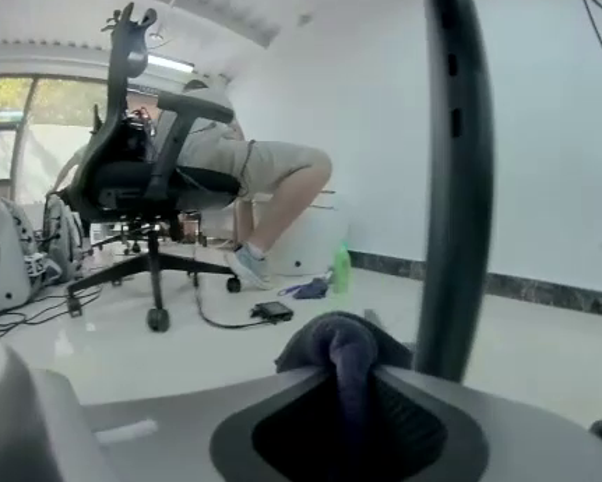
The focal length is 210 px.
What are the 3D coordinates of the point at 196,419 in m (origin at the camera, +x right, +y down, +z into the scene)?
(-0.034, 0.050, 0.050)

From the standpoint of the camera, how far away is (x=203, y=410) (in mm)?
55

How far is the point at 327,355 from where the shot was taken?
96 mm

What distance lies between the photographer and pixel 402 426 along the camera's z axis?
0.055m

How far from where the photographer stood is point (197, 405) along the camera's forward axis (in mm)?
58

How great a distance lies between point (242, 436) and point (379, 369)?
67 millimetres

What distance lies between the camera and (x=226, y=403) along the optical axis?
0.061m

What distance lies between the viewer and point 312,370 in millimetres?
91

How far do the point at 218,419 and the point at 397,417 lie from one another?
0.064 metres

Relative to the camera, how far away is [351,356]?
88 millimetres

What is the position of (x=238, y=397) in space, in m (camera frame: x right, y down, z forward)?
(-0.025, 0.054, 0.065)

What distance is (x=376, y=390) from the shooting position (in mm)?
76

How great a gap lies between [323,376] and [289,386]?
1.8 centimetres
